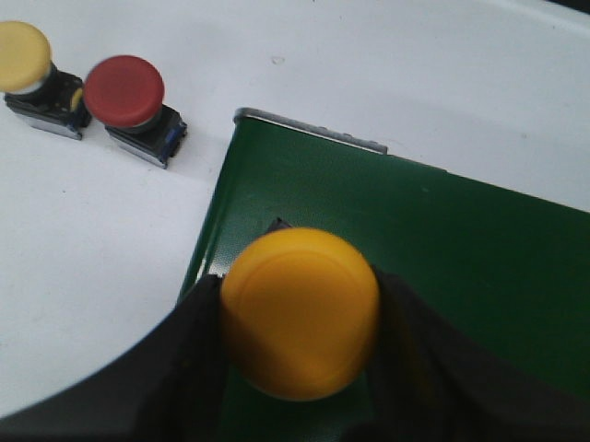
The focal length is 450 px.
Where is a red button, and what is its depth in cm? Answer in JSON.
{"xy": [123, 89], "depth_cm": 22.0}
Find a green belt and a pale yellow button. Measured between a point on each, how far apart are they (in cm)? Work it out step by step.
Green belt: pixel (442, 240), depth ≈ 22.4 cm
Pale yellow button: pixel (23, 54), depth ≈ 21.9 cm
Difference across the image ≈ 22.2 cm
Depth difference = 22.4 - 21.9 = 0.5 cm
Total distance = √(difference across the image² + depth difference²) = √(22.2² + 0.5²) = 22.2 cm
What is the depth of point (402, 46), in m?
0.326
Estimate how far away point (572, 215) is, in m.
0.233
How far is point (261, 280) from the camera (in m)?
0.110
